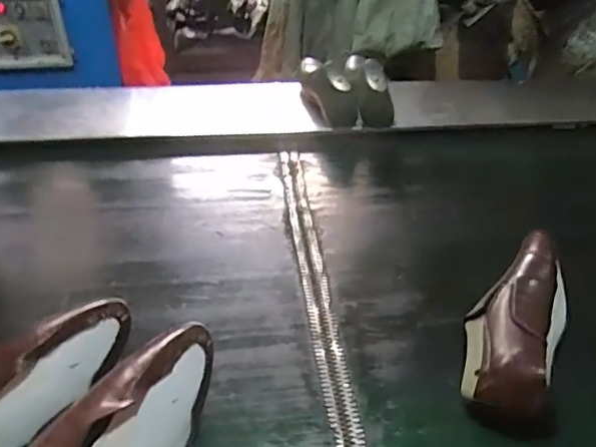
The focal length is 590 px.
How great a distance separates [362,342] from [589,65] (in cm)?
108.9

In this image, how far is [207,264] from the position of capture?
809 millimetres

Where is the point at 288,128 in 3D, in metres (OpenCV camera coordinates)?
(-0.017, -0.186, 1.149)

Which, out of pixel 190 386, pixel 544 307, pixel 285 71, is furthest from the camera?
pixel 285 71

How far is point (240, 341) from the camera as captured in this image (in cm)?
70.0

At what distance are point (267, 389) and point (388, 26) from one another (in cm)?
111.5

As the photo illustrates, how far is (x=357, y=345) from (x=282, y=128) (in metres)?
0.570

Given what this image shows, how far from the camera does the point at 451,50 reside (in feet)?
5.071

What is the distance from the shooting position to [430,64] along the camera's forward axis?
4.914ft

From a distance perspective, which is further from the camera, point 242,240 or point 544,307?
point 242,240

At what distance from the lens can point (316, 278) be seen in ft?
2.604

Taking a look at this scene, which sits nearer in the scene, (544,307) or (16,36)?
(544,307)

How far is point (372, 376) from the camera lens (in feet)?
2.156

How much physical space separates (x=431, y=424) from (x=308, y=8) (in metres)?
1.326

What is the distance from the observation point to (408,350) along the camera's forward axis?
0.687 metres

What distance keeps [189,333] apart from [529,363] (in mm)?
348

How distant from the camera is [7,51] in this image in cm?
208.7

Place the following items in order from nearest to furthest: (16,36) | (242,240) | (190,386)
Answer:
1. (190,386)
2. (242,240)
3. (16,36)

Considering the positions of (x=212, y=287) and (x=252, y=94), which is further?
(x=252, y=94)

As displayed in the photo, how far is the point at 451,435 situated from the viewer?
23.10 inches

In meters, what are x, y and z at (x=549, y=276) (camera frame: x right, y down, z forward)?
(0.297, 0.062, 0.677)

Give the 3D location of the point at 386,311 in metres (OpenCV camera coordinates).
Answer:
(0.113, 0.112, 0.745)

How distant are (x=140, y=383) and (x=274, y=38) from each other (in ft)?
5.030
